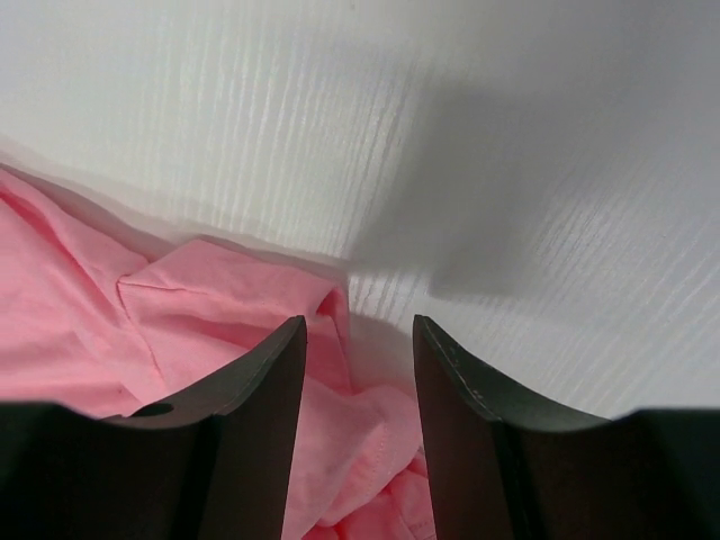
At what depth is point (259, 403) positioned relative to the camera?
86 millimetres

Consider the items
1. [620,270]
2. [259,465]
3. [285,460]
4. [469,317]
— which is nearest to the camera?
[259,465]

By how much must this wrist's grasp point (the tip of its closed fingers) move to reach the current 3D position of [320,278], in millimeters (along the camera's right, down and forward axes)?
(-15, -17, 22)

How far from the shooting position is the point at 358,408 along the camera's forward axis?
6.29 inches

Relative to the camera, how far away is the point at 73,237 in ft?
0.594

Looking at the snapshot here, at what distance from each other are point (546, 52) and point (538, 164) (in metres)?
0.031

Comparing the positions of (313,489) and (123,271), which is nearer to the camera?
(313,489)

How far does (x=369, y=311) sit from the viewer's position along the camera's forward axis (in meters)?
0.171

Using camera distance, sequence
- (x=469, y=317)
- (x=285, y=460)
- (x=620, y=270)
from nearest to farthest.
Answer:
(x=285, y=460) → (x=620, y=270) → (x=469, y=317)

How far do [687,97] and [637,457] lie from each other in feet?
0.403

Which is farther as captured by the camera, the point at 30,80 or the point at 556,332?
the point at 30,80

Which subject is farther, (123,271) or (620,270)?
(123,271)

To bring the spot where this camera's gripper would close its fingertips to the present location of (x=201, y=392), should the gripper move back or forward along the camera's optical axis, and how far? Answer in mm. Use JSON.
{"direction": "back", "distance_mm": 65}

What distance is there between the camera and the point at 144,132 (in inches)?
6.70

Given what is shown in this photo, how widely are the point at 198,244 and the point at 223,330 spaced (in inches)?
1.45

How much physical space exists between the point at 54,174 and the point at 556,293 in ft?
0.702

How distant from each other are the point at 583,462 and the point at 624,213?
0.371ft

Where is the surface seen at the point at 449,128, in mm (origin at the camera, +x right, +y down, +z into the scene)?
(27, -46, 136)

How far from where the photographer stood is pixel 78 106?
0.175 meters

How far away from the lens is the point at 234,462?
0.232 feet

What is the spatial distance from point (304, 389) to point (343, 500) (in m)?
0.048

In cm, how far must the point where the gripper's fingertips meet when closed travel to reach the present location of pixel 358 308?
2.3

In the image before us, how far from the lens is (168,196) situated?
0.179 m

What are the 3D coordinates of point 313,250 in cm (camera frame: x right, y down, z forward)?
(-1.8, -1.0, 16.8)

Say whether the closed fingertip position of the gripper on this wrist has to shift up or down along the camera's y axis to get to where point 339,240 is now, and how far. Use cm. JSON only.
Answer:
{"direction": "up", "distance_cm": 3.1}

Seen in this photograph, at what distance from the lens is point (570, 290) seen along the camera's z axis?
0.146 metres

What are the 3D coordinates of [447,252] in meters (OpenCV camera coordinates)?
(0.030, -0.008, 0.153)
